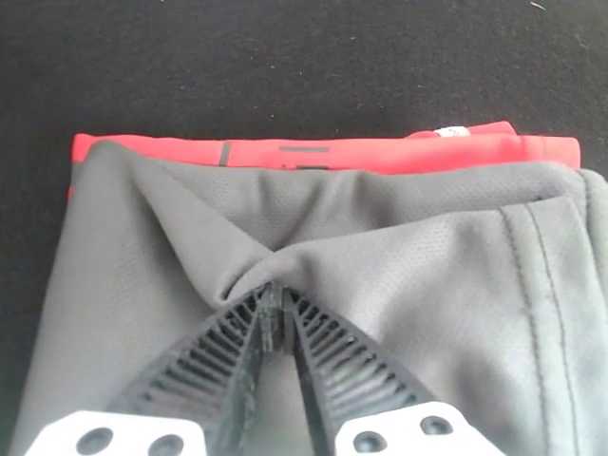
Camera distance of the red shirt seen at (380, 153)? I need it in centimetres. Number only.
17.0

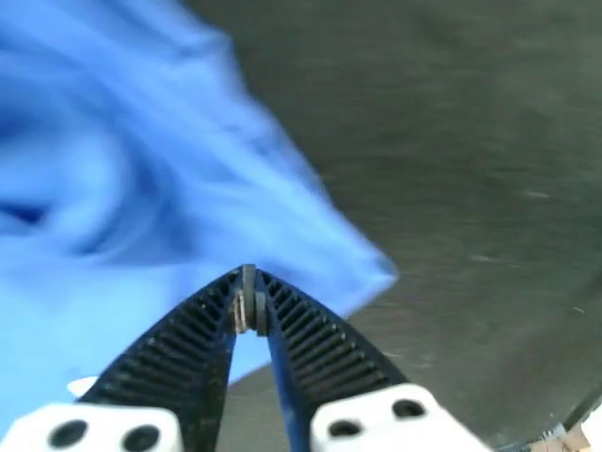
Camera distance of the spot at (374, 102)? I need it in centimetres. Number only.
12.5

